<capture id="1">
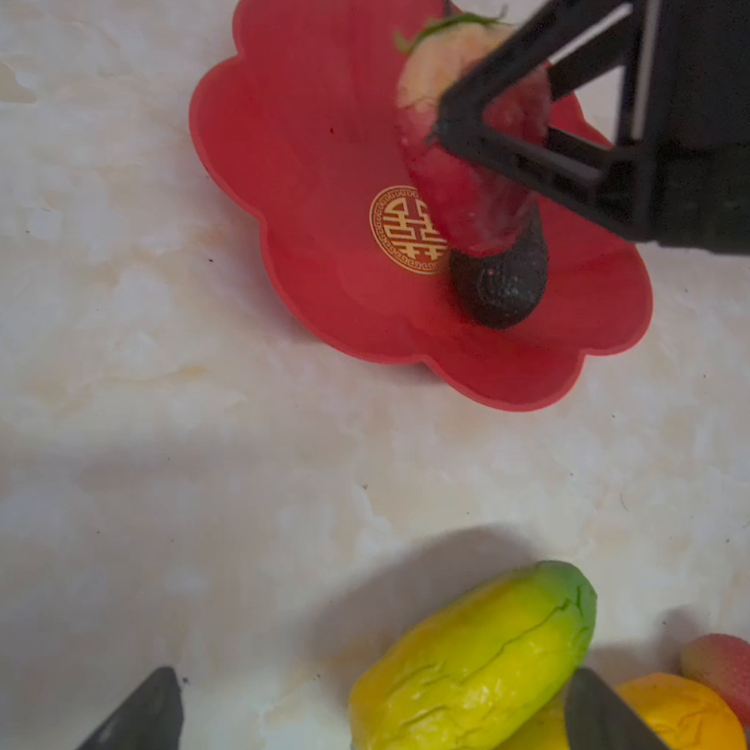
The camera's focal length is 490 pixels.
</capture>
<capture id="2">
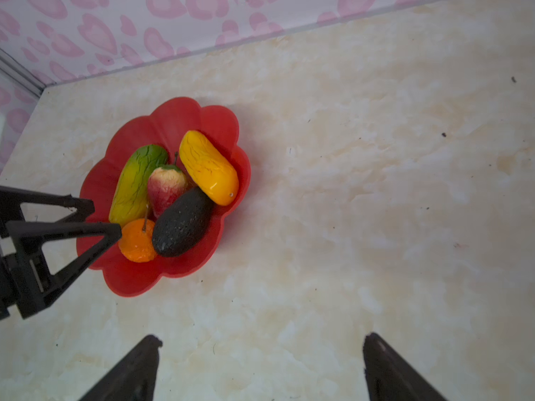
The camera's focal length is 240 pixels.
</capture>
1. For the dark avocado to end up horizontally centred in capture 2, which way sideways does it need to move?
Right.
